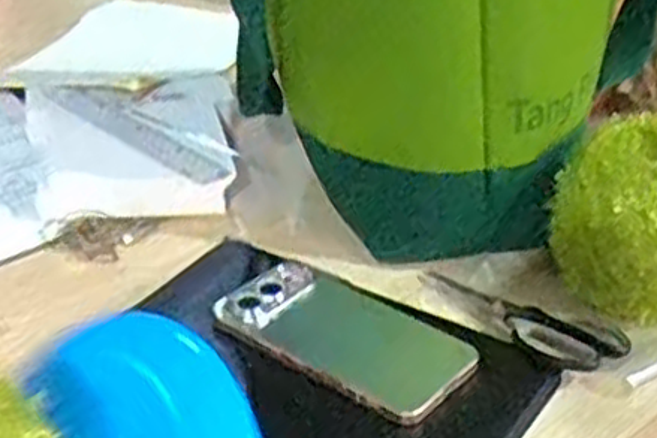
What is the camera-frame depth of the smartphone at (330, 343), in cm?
58.1
